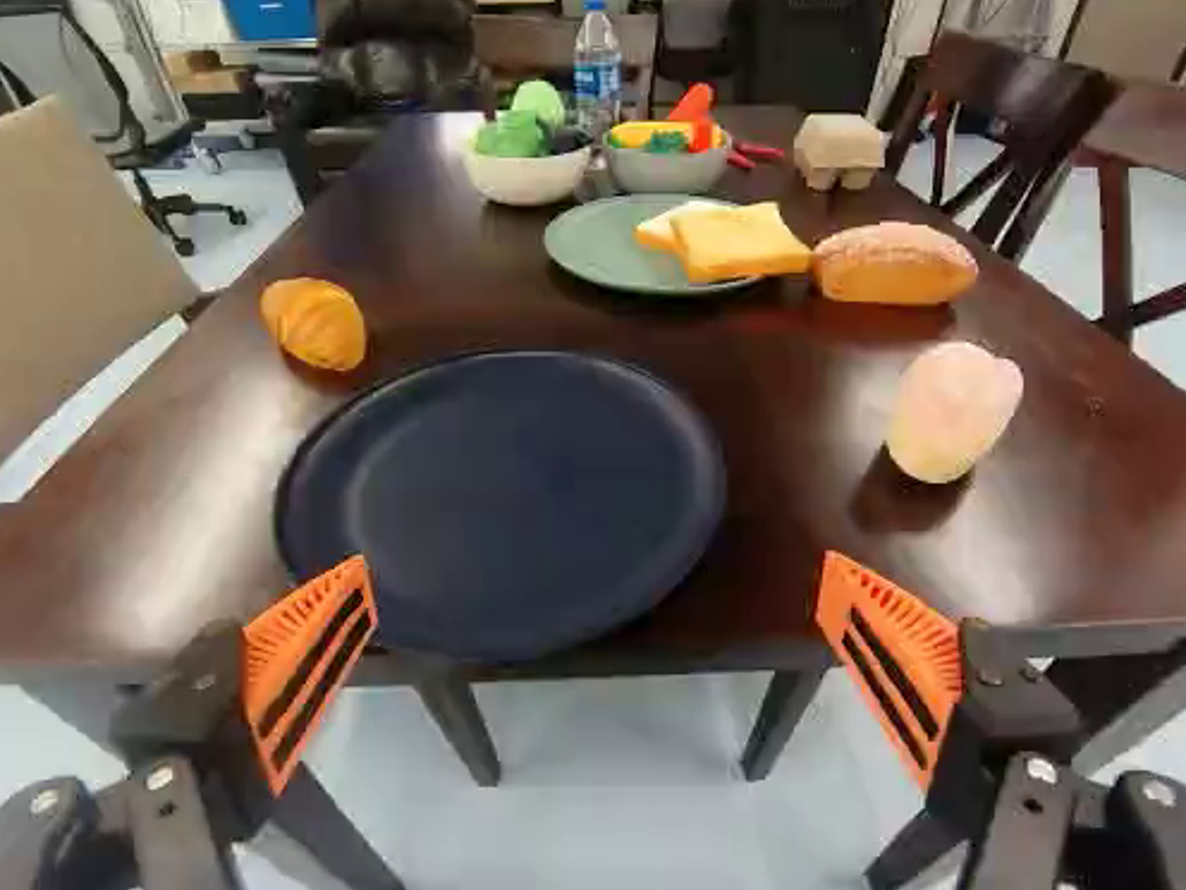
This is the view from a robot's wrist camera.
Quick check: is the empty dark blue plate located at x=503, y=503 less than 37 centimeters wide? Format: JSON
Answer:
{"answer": true}
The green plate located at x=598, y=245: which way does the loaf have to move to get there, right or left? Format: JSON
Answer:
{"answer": "left"}
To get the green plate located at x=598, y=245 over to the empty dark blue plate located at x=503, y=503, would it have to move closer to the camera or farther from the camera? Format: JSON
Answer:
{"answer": "closer"}
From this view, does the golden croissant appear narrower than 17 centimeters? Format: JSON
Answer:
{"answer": true}
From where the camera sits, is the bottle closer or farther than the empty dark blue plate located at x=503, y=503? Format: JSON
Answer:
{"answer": "farther"}
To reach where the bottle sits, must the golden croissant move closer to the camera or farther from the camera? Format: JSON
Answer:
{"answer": "farther"}
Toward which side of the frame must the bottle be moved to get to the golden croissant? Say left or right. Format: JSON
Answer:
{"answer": "left"}
